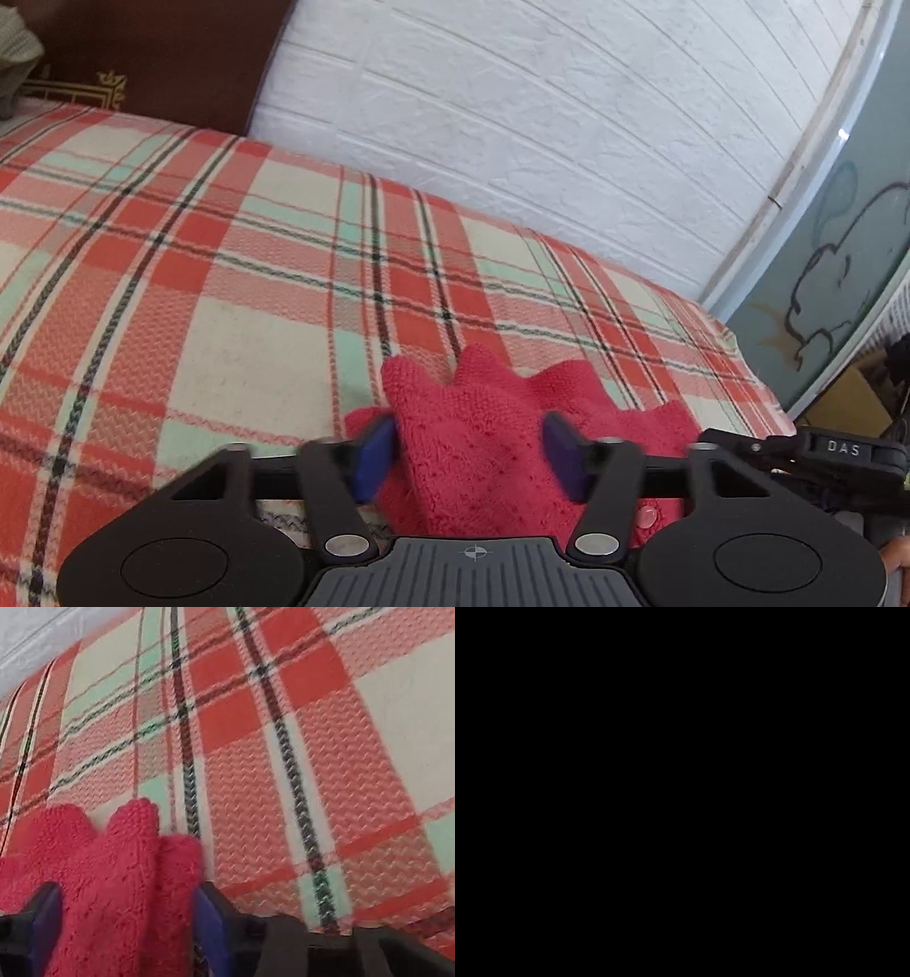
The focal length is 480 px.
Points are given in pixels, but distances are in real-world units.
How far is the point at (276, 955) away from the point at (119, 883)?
approx. 85 mm
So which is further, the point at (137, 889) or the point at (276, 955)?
the point at (137, 889)
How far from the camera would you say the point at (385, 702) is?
approx. 201 mm
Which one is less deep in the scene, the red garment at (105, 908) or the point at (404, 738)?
the red garment at (105, 908)
